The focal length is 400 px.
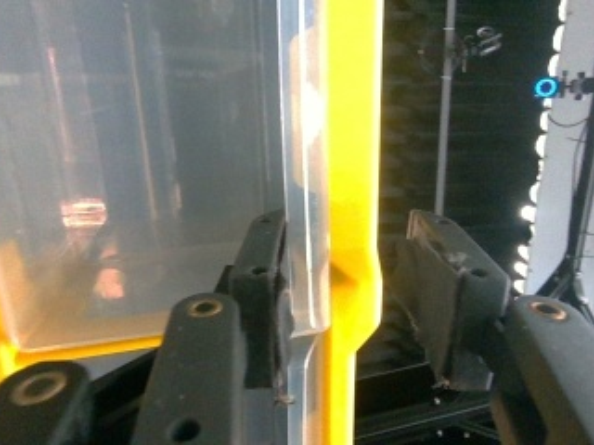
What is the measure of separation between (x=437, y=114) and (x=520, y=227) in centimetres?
103.5

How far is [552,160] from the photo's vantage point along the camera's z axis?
253.0 cm

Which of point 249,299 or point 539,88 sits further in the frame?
point 539,88

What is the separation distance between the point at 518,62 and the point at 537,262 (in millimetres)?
1323

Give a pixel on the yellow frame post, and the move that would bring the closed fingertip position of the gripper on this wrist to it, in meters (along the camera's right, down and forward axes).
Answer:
[353, 139], offset (0.001, -0.026, -0.017)

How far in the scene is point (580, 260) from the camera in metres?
1.383

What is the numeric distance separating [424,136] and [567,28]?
1.126m

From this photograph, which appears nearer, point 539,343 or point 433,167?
point 539,343

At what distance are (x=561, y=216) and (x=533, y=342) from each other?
296.4 centimetres

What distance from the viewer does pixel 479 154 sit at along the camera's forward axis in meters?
2.389

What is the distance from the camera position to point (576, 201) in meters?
1.348

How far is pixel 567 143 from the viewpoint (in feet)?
7.985

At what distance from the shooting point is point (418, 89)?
7.107 ft

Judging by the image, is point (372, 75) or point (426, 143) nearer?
point (372, 75)

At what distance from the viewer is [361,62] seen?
10.1 cm

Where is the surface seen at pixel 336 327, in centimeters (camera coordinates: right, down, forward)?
(1.0, 2.5, 9.6)

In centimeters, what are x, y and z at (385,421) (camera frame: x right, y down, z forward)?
(28.5, 64.5, 129.1)

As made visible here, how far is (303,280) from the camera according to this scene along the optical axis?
3.67 inches
